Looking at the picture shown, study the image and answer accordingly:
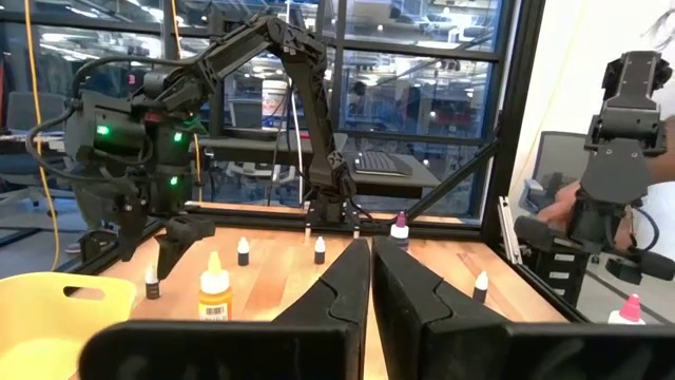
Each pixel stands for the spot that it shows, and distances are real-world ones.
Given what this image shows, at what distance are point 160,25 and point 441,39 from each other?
8.482 feet

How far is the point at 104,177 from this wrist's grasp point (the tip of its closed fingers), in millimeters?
401

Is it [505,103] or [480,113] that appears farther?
[480,113]

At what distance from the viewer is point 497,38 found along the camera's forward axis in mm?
3039

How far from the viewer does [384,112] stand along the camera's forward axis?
3260 mm

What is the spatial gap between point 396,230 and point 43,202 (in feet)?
12.628

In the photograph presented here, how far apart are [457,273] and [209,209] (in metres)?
0.580

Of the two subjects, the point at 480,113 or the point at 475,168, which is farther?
the point at 480,113

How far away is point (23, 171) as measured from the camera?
2959 mm

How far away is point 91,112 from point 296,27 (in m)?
0.327

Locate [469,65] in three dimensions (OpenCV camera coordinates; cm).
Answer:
(119.4, -117.7, 314.0)

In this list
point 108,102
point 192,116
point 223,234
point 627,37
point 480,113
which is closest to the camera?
point 108,102

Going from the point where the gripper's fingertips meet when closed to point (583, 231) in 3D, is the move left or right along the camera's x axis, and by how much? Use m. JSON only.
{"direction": "right", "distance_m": 0.245}

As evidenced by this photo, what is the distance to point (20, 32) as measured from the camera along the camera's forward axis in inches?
116.51

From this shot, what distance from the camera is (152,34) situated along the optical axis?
3.158 m

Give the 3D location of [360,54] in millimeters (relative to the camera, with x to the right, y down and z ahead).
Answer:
(178, -1269, 3112)

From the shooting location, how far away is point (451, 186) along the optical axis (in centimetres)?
74.2

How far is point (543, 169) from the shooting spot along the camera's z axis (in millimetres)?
2904

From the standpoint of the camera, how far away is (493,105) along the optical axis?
3193mm

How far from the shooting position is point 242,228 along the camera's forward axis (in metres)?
0.763

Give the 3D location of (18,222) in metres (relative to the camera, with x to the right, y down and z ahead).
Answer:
(-2.675, 0.239, 2.804)

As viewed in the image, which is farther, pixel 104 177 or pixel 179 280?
pixel 179 280

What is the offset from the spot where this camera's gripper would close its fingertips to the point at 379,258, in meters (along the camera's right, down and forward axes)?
(0.000, -0.002, -0.019)

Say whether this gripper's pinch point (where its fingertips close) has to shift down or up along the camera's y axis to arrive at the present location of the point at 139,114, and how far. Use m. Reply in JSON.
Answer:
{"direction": "up", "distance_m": 0.115}

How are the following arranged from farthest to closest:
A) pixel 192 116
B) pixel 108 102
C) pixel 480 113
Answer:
pixel 480 113
pixel 192 116
pixel 108 102

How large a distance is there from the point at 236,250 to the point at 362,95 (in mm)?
2795

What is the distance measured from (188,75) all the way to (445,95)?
10.233ft
